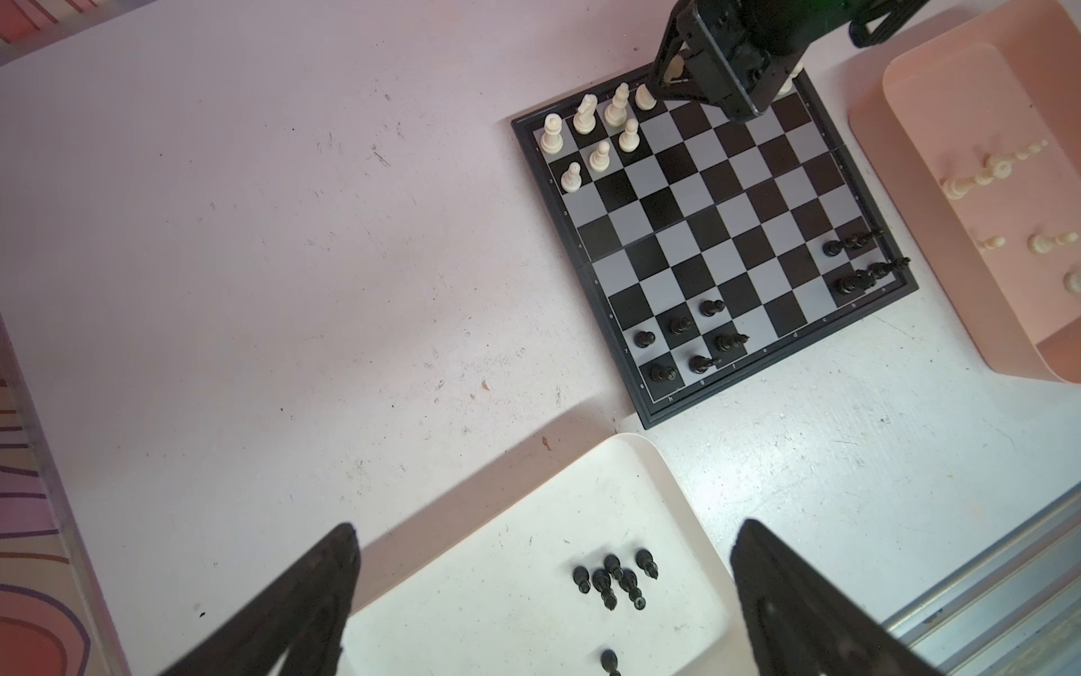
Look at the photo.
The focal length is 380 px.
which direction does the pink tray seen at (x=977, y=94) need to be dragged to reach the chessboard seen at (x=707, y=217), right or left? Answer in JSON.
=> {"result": "left"}
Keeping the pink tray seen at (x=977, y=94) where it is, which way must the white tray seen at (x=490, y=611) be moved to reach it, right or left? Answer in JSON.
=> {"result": "right"}
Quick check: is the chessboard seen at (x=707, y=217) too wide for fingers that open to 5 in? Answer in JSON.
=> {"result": true}
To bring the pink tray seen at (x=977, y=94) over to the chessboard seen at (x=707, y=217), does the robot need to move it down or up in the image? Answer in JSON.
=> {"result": "down"}
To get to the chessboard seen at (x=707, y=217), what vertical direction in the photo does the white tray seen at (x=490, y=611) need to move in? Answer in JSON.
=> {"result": "up"}
